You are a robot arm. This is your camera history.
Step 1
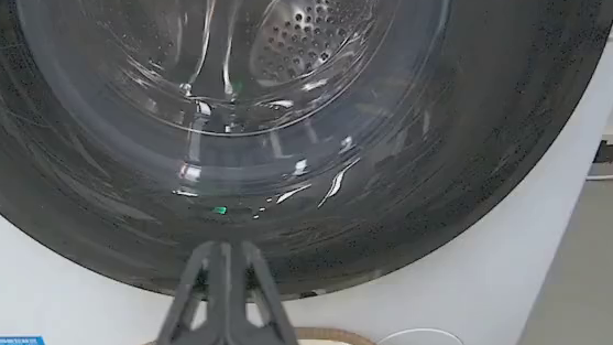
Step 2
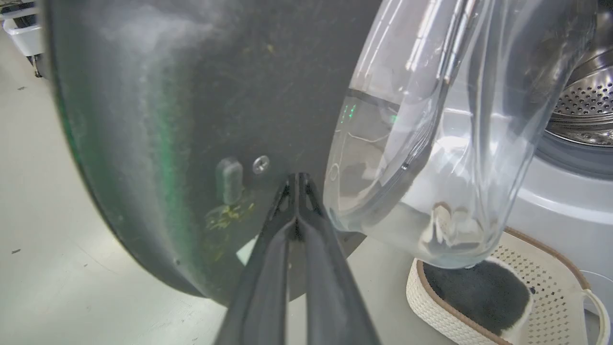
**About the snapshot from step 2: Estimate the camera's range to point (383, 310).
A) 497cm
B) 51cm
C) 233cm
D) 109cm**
B

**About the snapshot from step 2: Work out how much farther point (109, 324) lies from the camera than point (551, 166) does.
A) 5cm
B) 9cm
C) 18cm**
B

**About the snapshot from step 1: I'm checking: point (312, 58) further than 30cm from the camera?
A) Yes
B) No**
A

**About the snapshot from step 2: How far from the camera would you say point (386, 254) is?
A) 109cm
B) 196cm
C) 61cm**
C

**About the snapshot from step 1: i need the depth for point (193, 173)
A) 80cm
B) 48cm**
B

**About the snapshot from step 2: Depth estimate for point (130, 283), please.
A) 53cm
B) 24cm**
A

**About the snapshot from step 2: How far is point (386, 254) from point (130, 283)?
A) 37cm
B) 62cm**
B

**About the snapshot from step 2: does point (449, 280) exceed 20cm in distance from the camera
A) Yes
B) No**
A

